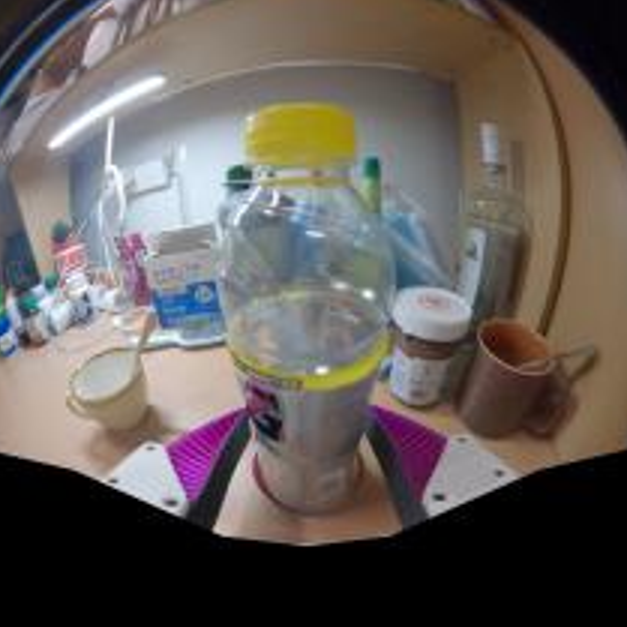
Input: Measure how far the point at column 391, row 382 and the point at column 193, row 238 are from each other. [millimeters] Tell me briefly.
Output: They're about 355 mm apart.
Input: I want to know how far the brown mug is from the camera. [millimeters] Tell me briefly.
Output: Its depth is about 168 mm.
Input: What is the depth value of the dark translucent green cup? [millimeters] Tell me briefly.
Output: No dark translucent green cup in view, so I can't say.
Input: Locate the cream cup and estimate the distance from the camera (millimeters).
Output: column 106, row 385, 222 mm
